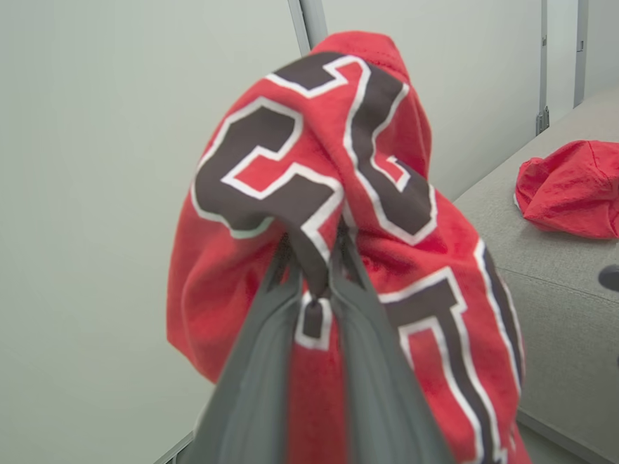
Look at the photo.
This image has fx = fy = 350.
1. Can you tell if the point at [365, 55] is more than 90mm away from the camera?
Yes
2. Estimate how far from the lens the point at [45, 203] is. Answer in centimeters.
The point at [45, 203] sits about 44.2cm away.
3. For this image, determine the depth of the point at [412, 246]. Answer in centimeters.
9.5cm from the camera.
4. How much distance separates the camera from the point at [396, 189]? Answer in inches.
Around 3.7in.
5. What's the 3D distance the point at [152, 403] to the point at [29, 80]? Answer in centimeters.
51.7cm
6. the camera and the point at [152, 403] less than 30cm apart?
No
